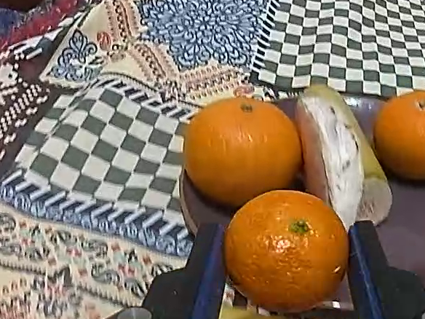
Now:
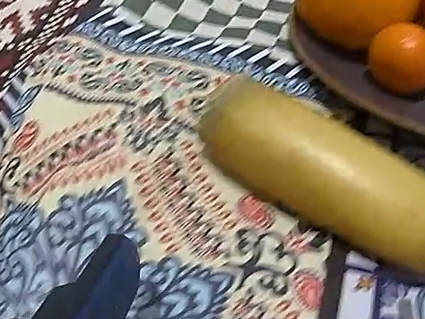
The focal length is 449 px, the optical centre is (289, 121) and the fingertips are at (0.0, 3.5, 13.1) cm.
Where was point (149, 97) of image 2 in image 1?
[56, 267]
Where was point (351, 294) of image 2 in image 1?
out of view
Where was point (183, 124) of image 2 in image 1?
[87, 289]
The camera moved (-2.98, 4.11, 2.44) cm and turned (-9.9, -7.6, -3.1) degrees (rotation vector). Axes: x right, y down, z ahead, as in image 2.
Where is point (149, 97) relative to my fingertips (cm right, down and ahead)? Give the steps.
Same point in image 1: (56, 267)
Lens distortion: too large to triangulate
Depth by eye ≈ 19.1 cm
Right of the camera ≈ -6.2 cm
Down from the camera ≈ -1.1 cm
From the fingertips = (right, down, depth) - fingertips = (-6.2, -1.1, 19.1) - (0.0, 3.5, 13.1) = (-6.2, -4.6, 6.0) cm
Between the fingers? no
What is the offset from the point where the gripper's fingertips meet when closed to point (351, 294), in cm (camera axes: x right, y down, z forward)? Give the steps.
Same point in image 1: out of view, so can't triangulate
Depth by eye ≈ 15.3 cm
Right of the camera ≈ 2.2 cm
Down from the camera ≈ 6.2 cm
From the fingertips = (right, down, depth) - fingertips = (2.2, 6.2, 15.3) - (0.0, 3.5, 13.1) = (2.2, 2.7, 2.2) cm
Between the fingers? no
